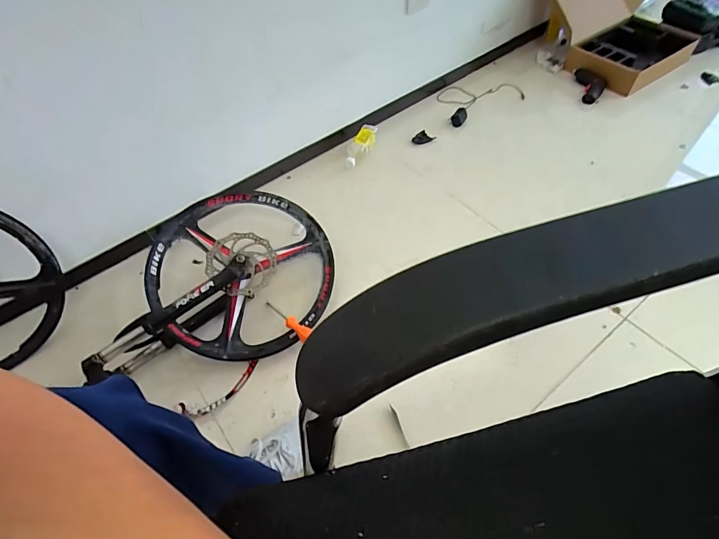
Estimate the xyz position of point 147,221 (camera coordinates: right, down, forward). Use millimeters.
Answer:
(-543, -123, 1036)

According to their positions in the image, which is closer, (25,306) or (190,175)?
(25,306)

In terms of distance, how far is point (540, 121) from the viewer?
4.512 ft

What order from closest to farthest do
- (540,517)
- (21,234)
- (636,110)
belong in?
(540,517), (21,234), (636,110)

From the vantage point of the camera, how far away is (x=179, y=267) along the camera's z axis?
105.1 cm

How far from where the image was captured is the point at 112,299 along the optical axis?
3.454 ft

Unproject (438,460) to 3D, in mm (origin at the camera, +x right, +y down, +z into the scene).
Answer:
(63, 152, 321)

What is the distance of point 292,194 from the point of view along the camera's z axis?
125.5 cm

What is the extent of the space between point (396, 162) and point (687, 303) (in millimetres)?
824

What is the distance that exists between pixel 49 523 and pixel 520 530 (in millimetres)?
291

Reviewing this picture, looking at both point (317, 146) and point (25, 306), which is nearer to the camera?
point (25, 306)

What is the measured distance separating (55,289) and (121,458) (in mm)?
819

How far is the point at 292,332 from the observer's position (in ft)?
2.893

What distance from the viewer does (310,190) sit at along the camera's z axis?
4.125 feet

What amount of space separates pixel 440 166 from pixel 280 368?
833 mm

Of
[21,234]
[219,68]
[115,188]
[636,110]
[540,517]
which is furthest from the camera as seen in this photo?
[636,110]

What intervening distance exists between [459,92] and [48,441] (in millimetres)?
1513

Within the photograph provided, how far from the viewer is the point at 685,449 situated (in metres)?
0.314

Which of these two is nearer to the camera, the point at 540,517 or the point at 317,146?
the point at 540,517

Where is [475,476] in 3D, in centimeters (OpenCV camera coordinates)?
(8.9, 15.9, 31.0)

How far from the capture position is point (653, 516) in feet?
0.946

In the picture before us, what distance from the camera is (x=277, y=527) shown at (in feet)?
0.954

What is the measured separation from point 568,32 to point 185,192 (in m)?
1.623
